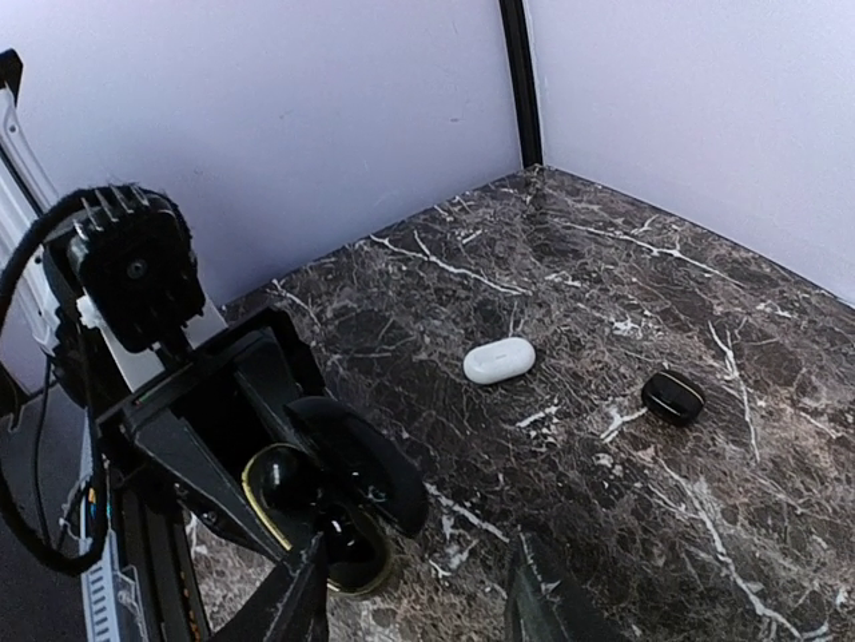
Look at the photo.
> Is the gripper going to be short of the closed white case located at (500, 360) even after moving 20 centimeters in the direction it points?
yes
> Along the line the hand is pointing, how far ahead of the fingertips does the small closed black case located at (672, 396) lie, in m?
around 0.208 meters
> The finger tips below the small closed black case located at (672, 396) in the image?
yes
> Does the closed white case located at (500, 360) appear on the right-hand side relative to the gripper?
yes
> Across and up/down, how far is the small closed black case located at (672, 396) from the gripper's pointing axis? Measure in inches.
right: 8.2 inches / down: 4.2 inches
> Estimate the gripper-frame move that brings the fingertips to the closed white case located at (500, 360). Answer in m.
right: 0.075 meters / down: 0.118 meters / forward: 0.289 meters
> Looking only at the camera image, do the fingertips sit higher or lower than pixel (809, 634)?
higher
